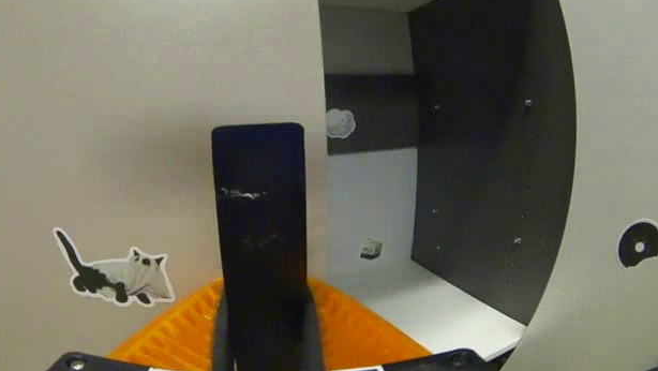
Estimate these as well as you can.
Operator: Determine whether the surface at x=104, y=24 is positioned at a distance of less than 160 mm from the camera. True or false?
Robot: true
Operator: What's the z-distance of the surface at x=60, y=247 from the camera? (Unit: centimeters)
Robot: 11.2 cm
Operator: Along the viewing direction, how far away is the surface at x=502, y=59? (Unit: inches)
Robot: 11.4 in
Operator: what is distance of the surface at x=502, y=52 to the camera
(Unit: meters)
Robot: 0.287 m
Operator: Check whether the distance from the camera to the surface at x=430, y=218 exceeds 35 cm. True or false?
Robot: true
